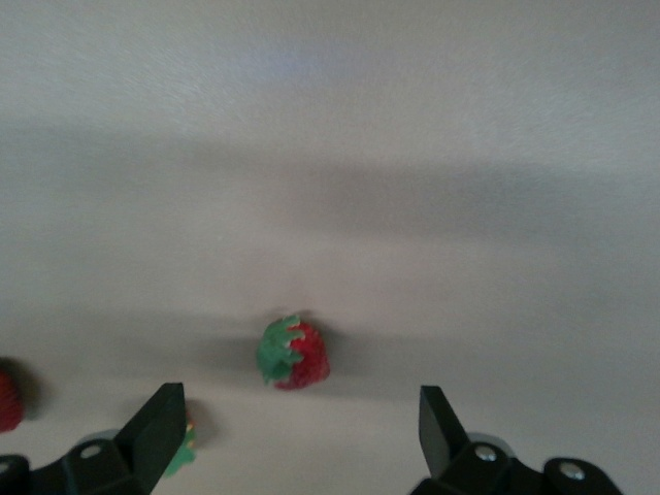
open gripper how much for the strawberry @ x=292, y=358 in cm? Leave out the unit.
3.0

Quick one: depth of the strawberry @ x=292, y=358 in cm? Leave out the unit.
17.3

